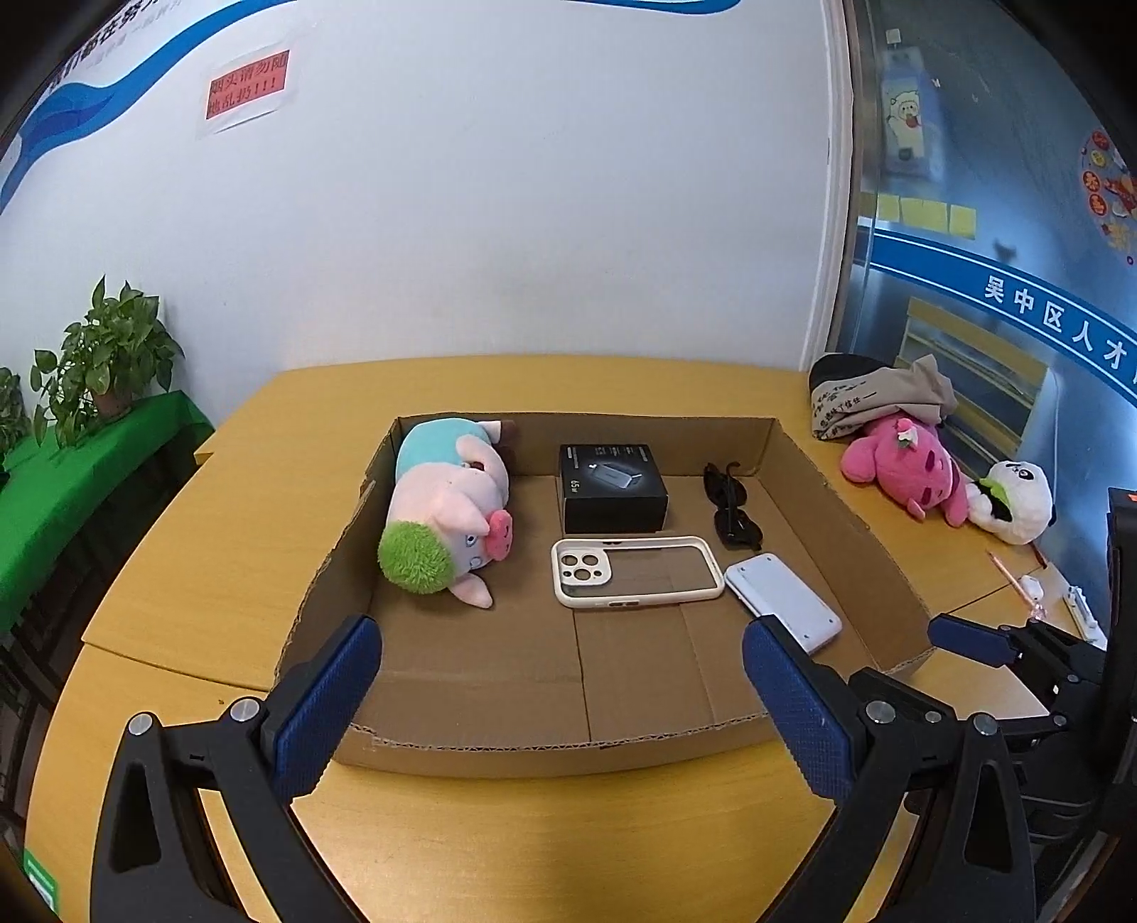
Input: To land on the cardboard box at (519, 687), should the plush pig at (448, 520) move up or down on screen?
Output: down
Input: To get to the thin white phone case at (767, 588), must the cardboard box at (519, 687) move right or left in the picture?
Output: right
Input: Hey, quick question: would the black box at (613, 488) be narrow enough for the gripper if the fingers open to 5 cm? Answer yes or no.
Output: no
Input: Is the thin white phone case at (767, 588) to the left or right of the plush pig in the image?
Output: right
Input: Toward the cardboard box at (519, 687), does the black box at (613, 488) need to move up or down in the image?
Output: down
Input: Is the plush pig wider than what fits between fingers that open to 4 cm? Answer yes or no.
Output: yes
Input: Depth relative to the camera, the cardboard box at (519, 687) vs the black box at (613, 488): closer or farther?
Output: closer
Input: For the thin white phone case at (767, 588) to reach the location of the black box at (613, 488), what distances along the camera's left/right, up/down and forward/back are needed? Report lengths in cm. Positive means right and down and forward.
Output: (-12.6, -8.5, 7.9)
